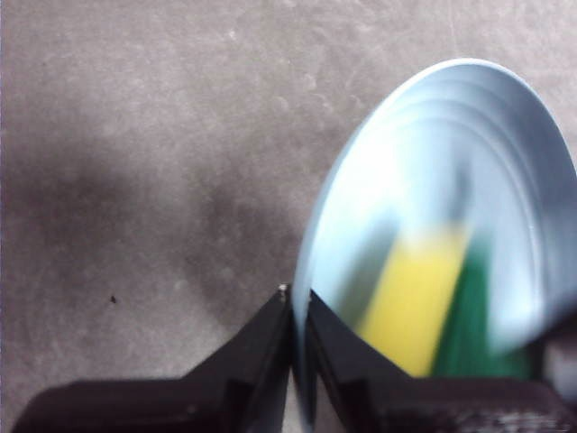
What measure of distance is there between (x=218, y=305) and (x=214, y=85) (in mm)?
163

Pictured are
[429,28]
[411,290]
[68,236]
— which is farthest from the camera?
[429,28]

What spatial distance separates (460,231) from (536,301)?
0.064m

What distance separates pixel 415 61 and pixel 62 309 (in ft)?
1.233

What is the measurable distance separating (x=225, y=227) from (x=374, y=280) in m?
0.129

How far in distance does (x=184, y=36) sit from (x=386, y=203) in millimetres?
228

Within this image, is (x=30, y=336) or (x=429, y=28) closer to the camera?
(x=30, y=336)

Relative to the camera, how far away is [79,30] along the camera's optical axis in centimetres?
27.7

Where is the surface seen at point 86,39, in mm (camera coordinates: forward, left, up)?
(276, 141, 120)

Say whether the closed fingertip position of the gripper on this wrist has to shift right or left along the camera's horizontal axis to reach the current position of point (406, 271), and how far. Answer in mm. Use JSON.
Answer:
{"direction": "right", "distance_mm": 48}

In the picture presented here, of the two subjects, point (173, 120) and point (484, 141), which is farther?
point (173, 120)

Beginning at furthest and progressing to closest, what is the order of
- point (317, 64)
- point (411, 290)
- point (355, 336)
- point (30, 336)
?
point (317, 64), point (30, 336), point (411, 290), point (355, 336)

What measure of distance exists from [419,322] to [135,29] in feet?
0.896

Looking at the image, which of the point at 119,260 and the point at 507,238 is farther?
the point at 119,260

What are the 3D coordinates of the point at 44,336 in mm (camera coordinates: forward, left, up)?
(207, 126, -60)

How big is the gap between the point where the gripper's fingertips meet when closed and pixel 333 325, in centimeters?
3.2

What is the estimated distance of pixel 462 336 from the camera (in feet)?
0.619

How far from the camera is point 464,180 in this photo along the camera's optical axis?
0.194 meters

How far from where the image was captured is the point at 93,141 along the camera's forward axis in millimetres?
252

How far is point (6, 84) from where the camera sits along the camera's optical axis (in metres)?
0.244

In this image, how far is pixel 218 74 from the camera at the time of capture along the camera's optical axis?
0.311 m

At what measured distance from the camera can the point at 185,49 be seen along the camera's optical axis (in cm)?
30.7

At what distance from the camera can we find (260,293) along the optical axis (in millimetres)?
261

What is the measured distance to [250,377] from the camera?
78 millimetres

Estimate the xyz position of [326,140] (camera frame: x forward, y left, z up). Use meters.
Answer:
(0.333, -0.025, 0.063)

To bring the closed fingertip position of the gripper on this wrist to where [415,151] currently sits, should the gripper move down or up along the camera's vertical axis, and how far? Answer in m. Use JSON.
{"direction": "up", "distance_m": 0.055}

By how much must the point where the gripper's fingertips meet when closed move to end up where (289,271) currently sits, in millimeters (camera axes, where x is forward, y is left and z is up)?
(141, 4, -10)
